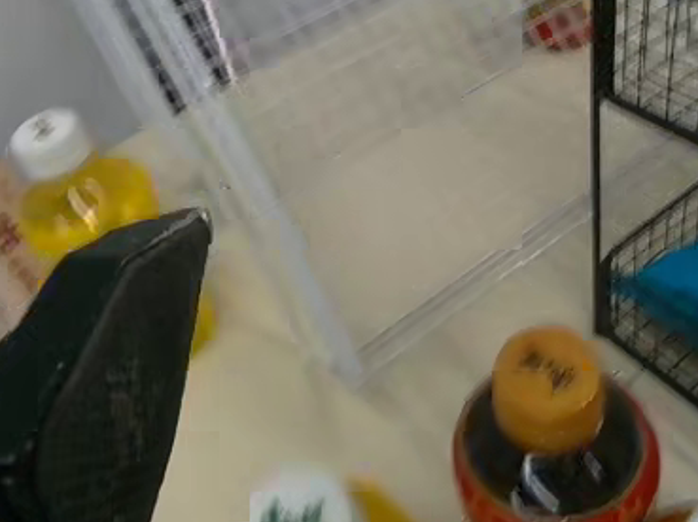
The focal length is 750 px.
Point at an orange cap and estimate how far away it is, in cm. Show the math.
Location: (549, 390)
Edges: (548, 326), (548, 452)
Span in the image = 452 − 326 = 126 px
Physical span ≈ 3.3 cm
Distance from the camera = focal length × physical span / span in the image = 750 × 3.3 / 126 = 19.6 cm
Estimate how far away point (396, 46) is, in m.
0.618
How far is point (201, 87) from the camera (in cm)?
31.1
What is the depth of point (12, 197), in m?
0.391
